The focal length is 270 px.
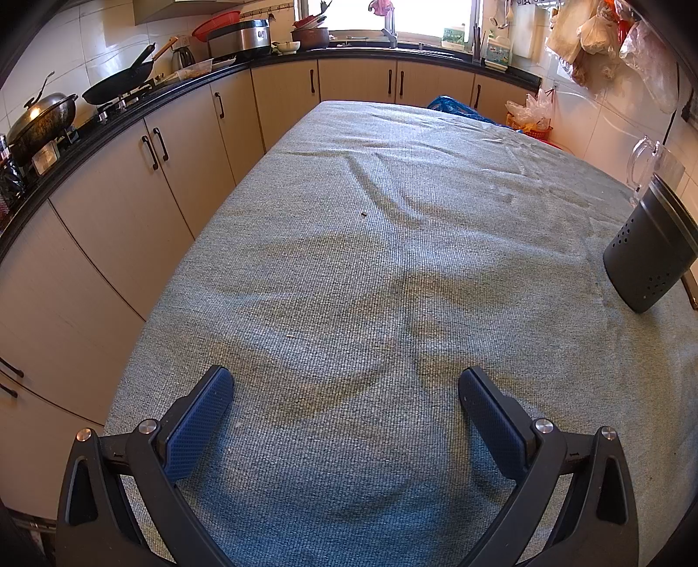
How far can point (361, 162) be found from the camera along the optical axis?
22.3 cm

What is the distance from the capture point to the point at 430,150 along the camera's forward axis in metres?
0.25

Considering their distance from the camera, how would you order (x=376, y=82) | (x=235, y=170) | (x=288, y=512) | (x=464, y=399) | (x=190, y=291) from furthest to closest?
(x=235, y=170) → (x=376, y=82) → (x=190, y=291) → (x=464, y=399) → (x=288, y=512)

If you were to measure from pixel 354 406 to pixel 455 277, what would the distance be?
9.1cm

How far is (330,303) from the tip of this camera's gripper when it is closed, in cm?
2.9

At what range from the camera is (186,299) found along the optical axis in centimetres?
13.2

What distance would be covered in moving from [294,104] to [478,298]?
140.0 centimetres

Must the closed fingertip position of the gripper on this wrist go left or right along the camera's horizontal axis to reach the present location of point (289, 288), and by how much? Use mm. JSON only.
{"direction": "left", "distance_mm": 30}

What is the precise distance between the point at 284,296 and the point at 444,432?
10.0 cm

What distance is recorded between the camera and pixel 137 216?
0.61m

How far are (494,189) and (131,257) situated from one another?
0.89 meters

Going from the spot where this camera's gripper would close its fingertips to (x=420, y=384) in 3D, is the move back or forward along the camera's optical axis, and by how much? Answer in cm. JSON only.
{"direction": "back", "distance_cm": 2.2}

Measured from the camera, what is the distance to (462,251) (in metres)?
0.16

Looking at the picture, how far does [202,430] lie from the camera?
0.252 feet

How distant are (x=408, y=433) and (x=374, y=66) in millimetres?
1354

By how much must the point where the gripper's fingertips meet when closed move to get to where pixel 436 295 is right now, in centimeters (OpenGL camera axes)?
(4.8, 3.2, -0.6)

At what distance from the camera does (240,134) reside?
107.4 cm

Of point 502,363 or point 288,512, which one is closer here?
point 288,512

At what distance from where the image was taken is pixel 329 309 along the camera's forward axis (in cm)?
13.1

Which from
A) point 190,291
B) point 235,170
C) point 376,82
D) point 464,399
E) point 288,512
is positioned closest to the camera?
point 288,512

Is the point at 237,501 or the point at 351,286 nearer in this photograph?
the point at 237,501

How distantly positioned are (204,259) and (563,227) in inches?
11.46

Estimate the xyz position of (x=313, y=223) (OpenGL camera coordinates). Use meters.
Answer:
(-0.021, 0.043, -0.169)

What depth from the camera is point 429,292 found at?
0.14 metres

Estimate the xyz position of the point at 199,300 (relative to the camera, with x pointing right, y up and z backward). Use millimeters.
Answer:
(-82, -6, -133)

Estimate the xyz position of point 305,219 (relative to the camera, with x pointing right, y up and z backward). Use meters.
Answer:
(-0.027, 0.047, -0.172)

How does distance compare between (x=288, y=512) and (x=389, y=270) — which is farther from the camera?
(x=389, y=270)
